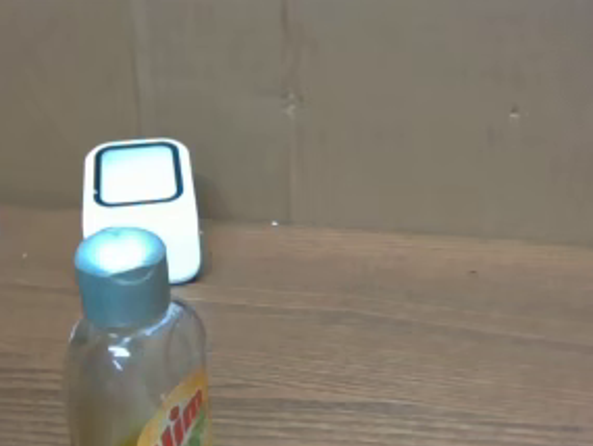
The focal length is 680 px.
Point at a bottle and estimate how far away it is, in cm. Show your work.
Pixel: (138, 394)
Endpoints: (71, 434), (210, 421)
Apparent size = √((210 − 71)² + (434 − 421)²) = 140 px
True size ≈ 5.1 cm
Depth = focal length × true size / apparent size = 680 × 5.1 / 140 = 24.8 cm
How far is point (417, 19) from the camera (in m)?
0.551
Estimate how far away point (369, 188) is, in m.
0.623
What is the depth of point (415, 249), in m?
0.598
